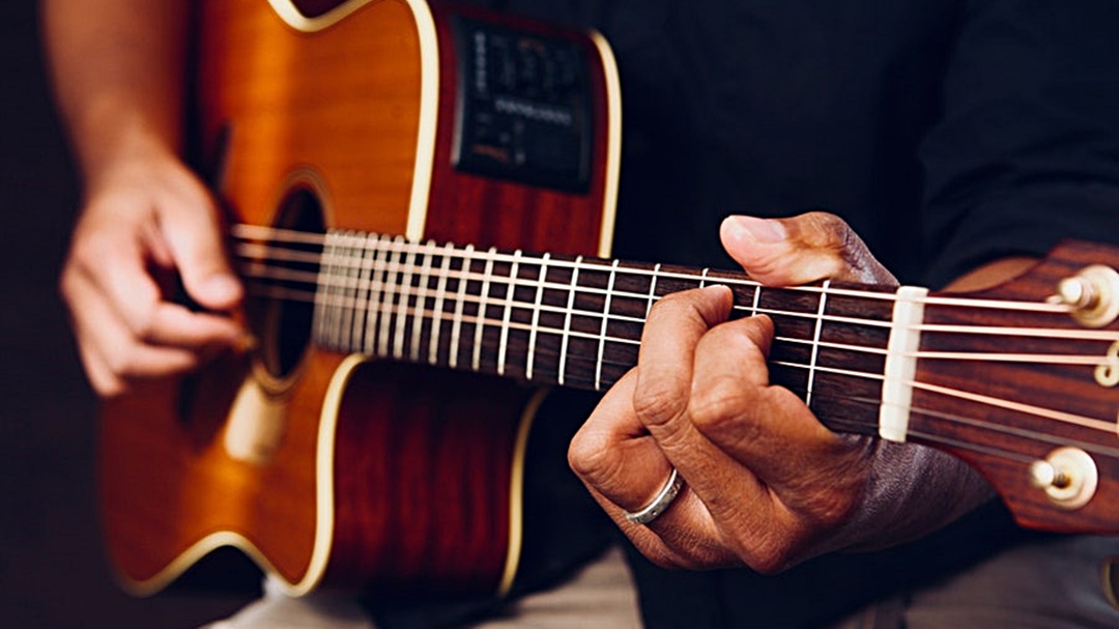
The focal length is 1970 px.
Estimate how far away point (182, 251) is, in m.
1.04
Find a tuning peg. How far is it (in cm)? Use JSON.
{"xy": [1065, 477], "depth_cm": 62.5}
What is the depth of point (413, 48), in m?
0.92
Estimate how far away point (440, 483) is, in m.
0.96
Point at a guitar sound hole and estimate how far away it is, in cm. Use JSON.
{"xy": [290, 287], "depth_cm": 102.3}
